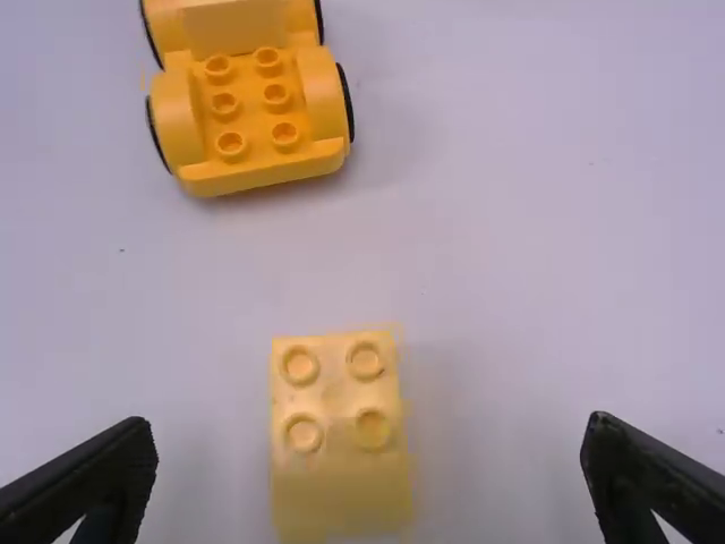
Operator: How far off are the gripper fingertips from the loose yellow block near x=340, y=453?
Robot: That's about 1.0 centimeters.
